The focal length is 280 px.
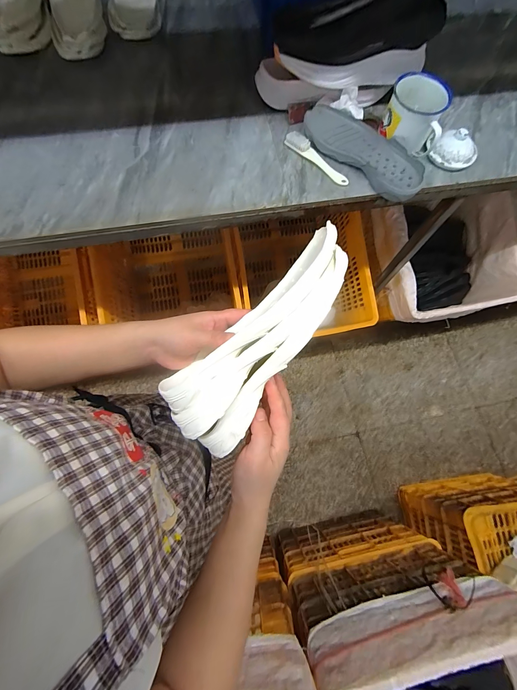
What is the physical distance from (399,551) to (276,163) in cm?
107.9

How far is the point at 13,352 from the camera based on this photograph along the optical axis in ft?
1.085

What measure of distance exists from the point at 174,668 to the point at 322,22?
3.154ft

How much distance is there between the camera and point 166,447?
44.0cm

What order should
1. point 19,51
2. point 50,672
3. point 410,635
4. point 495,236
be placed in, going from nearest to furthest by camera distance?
point 50,672, point 410,635, point 19,51, point 495,236

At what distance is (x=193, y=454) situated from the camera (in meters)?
0.457

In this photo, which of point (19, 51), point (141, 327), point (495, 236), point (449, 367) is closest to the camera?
point (141, 327)

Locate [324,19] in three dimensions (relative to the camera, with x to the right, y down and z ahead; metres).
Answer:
(0.124, -0.604, 0.527)

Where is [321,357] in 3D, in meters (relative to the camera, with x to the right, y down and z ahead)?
(0.315, 0.063, 1.416)

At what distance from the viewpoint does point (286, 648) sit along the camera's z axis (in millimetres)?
537

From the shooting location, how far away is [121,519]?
0.224 m

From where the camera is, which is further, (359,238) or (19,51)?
(359,238)

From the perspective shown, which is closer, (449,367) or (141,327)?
(141,327)

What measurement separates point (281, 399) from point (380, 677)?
510 millimetres

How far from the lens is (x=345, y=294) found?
3.903 feet

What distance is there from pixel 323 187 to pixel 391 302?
692 millimetres

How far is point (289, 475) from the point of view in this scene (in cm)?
124.4

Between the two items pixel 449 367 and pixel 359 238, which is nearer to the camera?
pixel 359 238

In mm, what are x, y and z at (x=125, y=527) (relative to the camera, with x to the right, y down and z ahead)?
(-105, 144, 224)

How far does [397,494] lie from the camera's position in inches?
47.47

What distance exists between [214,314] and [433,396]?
1412 millimetres

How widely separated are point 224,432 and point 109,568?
0.455 ft

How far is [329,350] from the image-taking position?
142.5 cm
